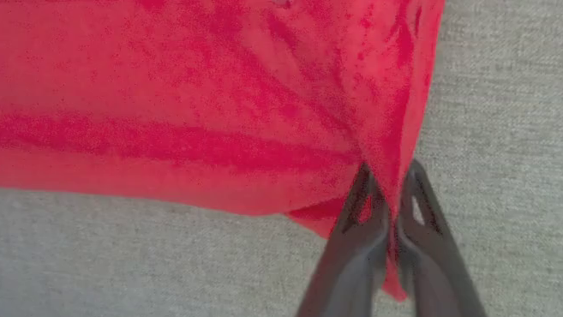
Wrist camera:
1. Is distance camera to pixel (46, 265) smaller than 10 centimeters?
No.
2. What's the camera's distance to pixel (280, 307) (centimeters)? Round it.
About 15 centimeters.
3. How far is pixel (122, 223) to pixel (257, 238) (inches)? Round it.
About 2 inches.
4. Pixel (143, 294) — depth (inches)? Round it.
About 7 inches.
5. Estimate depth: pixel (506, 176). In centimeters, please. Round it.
About 11 centimeters.
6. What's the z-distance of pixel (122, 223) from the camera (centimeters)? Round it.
About 16 centimeters.
